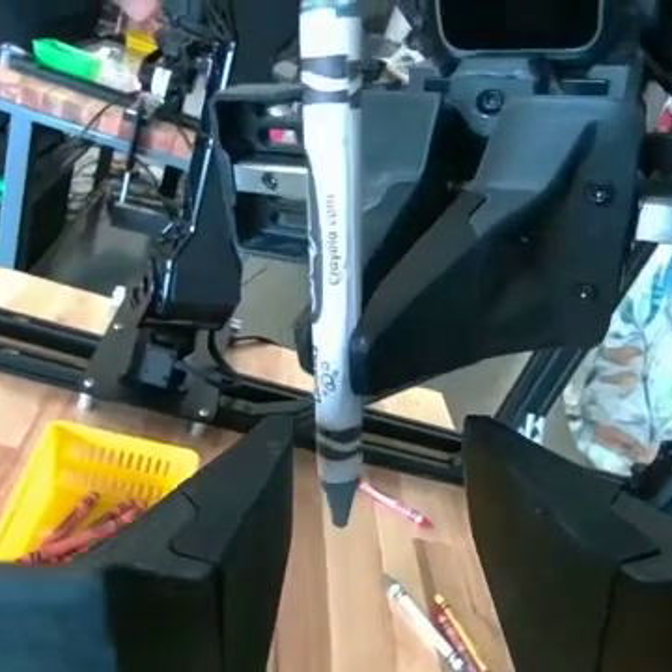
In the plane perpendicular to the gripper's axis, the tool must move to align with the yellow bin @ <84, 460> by 199 mm to the left and 188 mm down.
